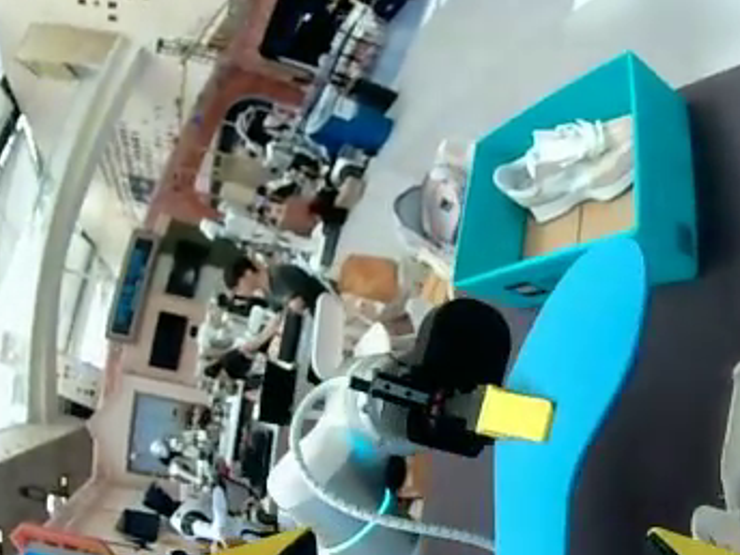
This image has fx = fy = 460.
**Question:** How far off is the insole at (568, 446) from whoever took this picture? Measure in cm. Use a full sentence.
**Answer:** Seen from the camera, the insole at (568, 446) lies at a depth of 18.6 cm.

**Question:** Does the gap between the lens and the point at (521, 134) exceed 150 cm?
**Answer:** no

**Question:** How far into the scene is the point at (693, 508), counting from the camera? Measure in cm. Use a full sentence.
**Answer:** Relative to the camera, the point at (693, 508) sits at a depth of 35.7 cm.

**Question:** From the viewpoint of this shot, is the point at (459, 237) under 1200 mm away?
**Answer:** yes

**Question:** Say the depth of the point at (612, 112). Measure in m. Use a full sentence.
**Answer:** From where the picture was taken, the point at (612, 112) is about 0.612 m away.

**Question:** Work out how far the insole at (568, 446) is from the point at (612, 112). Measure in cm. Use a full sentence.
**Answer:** The direct distance between the insole at (568, 446) and the point at (612, 112) works out to 61.7 cm.

